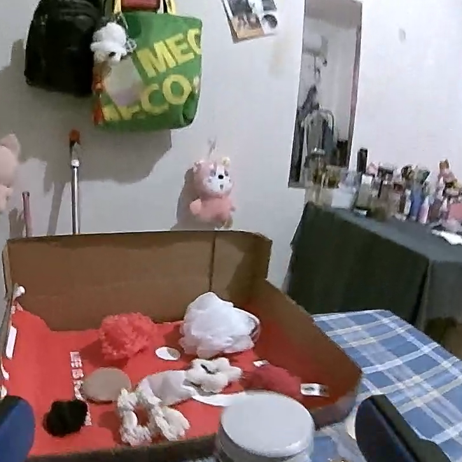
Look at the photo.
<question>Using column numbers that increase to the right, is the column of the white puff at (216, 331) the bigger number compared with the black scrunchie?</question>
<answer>Yes</answer>
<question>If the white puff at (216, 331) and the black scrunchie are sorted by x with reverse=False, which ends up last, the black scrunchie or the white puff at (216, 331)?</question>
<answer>The white puff</answer>
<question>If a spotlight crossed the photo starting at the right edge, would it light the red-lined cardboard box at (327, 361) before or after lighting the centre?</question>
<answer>Before</answer>
